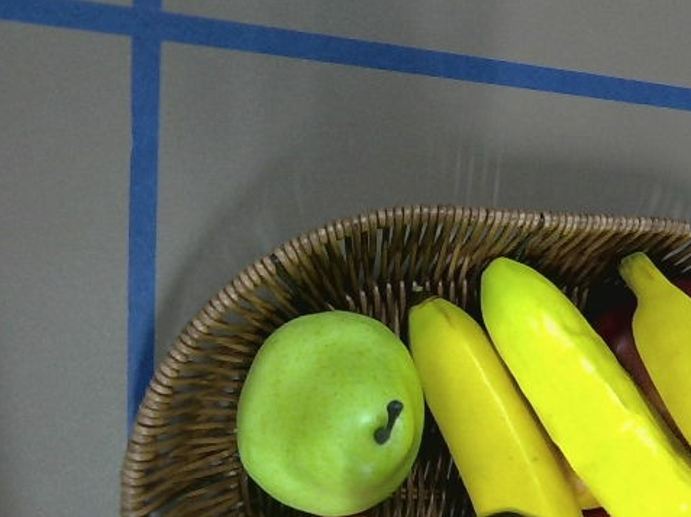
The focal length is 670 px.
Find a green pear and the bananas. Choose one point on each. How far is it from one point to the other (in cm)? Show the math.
Green pear: pixel (323, 407), depth ≈ 23.0 cm
Bananas: pixel (604, 430), depth ≈ 23.2 cm
Offset in the image plane ≈ 9.8 cm
Depth offset = 23.2 - 23.0 = 0.2 cm
Distance = √(offset in the image plane² + depth offset²) = √(9.8² + 0.2²) = 9.8 cm
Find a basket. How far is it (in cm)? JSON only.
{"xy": [170, 430], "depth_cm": 25.3}
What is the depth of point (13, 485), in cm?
27.3
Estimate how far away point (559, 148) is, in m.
0.311
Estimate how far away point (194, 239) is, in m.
0.273
